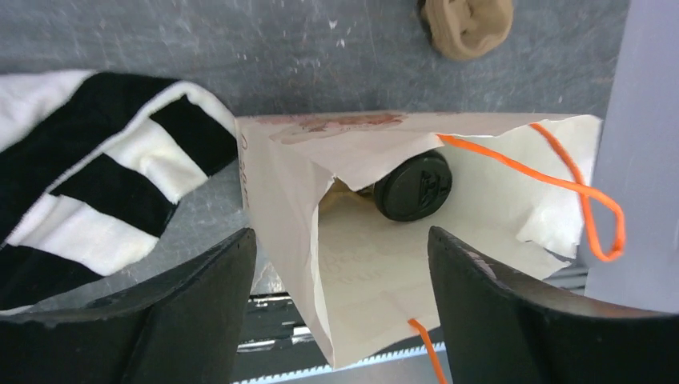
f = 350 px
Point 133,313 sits 6.5 cm from the camera.
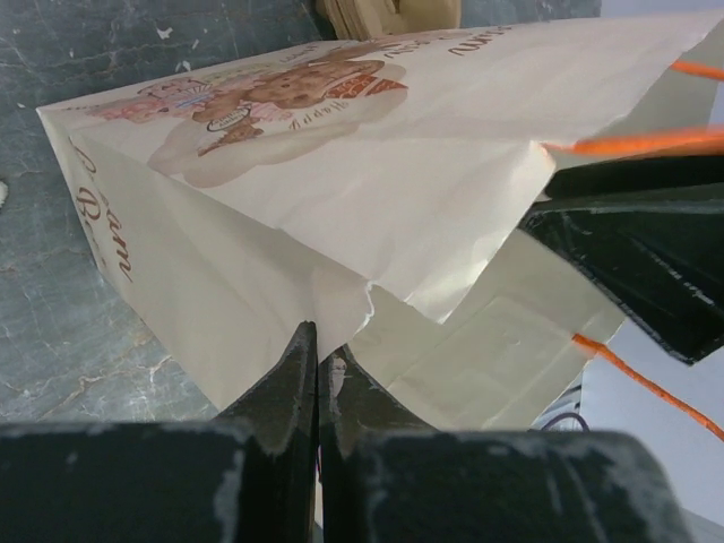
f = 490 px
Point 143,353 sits 34.6 cm from the camera.
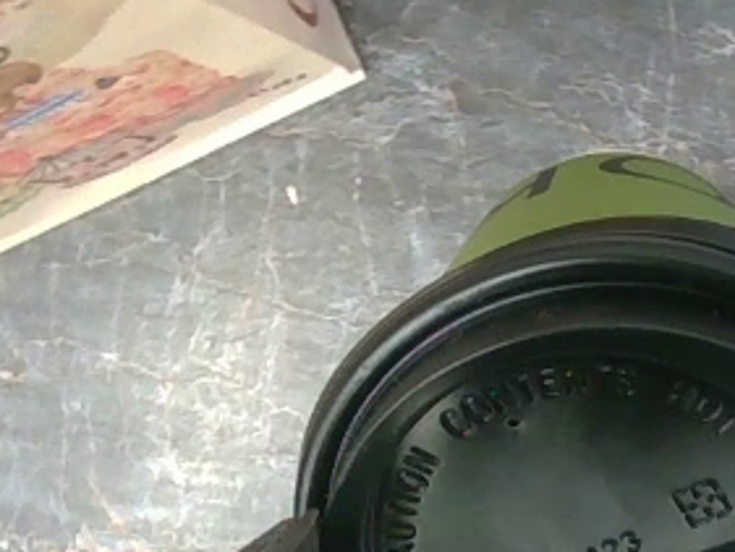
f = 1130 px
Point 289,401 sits 36.2 cm from the camera.
